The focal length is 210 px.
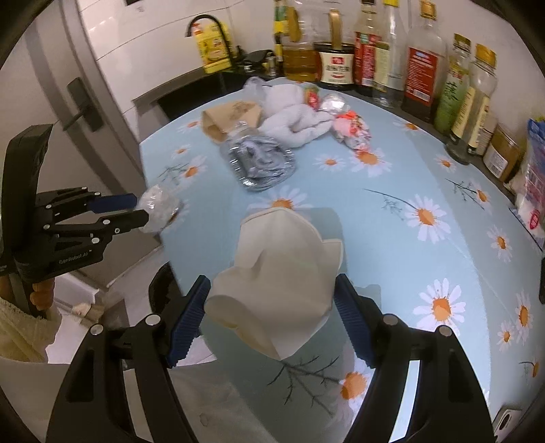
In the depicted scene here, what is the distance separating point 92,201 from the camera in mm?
158

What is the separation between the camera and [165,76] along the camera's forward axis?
628mm

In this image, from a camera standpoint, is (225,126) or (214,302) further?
(225,126)

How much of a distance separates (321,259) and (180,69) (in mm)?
955

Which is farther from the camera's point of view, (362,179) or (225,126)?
(225,126)

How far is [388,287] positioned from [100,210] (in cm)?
28.7

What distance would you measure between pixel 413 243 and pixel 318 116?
19.4cm

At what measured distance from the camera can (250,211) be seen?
21.5cm

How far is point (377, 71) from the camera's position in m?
0.272

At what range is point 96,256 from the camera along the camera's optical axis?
0.118 m

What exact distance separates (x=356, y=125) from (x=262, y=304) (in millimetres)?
237

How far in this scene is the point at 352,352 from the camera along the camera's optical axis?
125 millimetres

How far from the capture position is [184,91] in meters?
0.669

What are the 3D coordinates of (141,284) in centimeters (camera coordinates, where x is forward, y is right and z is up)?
(114.3, -84.7, -38.7)

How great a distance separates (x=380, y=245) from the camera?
0.559ft

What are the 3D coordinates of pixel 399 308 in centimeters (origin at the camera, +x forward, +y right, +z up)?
(13.6, 10.4, -6.7)

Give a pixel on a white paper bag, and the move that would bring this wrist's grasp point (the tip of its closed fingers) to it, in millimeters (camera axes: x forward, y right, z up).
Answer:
(283,283), offset (-20, 6, 6)
